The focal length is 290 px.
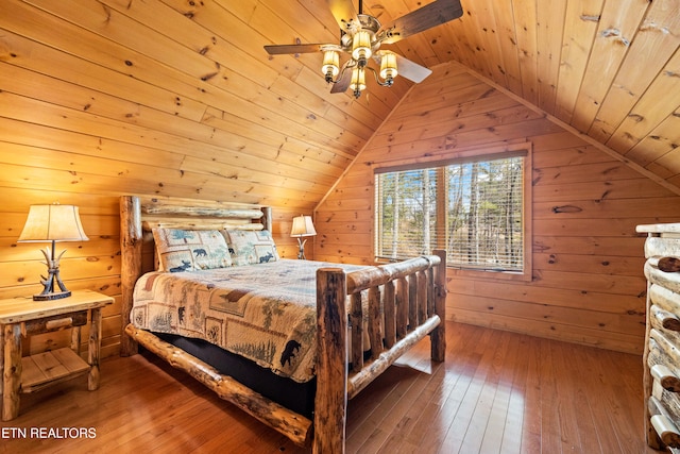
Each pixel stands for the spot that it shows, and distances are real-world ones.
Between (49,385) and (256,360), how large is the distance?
1.35 meters

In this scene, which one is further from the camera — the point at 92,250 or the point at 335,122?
the point at 335,122

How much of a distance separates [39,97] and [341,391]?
2322 millimetres

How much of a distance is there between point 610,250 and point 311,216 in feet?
11.3

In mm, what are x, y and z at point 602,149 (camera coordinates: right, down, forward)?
(2327, -686, 2557)

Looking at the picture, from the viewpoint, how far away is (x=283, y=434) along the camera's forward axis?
1395mm

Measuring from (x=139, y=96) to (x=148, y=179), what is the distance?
2.69ft

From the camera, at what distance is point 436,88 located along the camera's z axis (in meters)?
3.40

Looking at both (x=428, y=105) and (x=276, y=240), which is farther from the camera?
(x=276, y=240)

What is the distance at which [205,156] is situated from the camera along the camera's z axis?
270 centimetres

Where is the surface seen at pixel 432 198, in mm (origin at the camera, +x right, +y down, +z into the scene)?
(1124, -347, 3492)

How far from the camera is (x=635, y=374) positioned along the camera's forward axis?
2.12m

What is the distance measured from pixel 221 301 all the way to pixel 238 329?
246mm

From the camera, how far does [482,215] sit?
10.4ft

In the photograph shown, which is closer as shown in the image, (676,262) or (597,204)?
(676,262)

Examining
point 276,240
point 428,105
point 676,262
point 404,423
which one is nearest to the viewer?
point 676,262

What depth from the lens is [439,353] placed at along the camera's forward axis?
7.71ft

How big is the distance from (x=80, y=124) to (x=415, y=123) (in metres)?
3.18

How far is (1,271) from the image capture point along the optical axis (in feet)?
6.48

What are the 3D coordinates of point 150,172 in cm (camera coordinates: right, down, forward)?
(-165, -47, 252)

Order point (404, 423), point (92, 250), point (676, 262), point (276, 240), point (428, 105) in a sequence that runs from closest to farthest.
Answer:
point (676, 262) < point (404, 423) < point (92, 250) < point (428, 105) < point (276, 240)

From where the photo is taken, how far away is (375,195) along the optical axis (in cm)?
393

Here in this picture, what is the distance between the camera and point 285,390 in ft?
4.60
